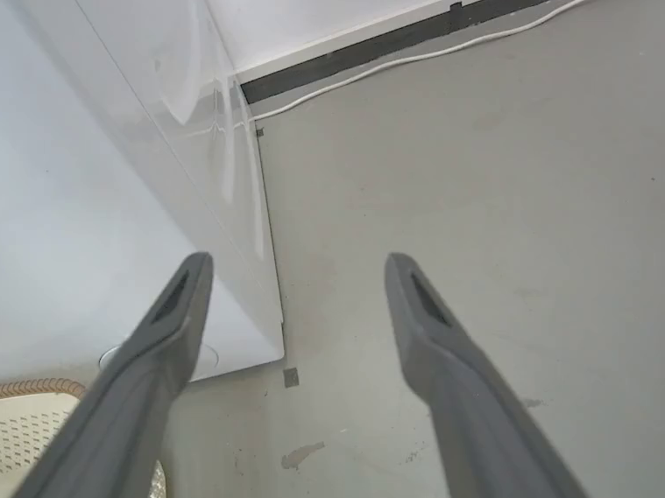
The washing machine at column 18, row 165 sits 0.208 m from the camera.
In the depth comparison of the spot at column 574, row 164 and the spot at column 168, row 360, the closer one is the spot at column 168, row 360.
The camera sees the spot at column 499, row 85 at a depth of 0.670 m.
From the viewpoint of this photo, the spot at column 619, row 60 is 0.643 m away.
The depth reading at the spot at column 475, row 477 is 0.065 m.
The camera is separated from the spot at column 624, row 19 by 0.691 m.
